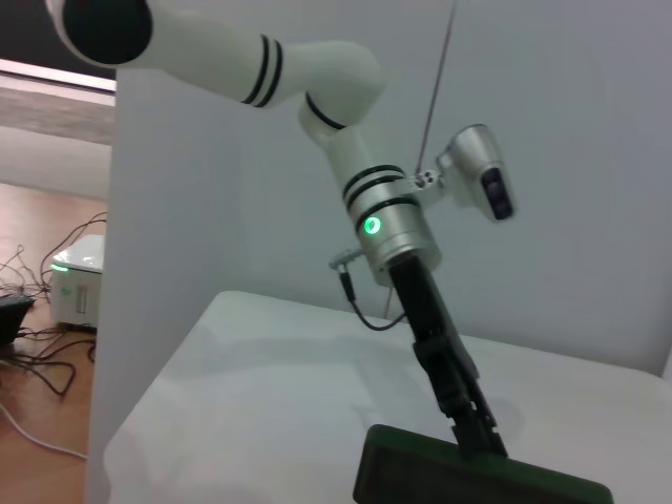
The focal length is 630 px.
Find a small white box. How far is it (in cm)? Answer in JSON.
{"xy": [78, 277], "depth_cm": 218.7}
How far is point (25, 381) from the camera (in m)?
1.932
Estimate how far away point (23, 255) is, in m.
2.816
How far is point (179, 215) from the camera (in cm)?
82.7
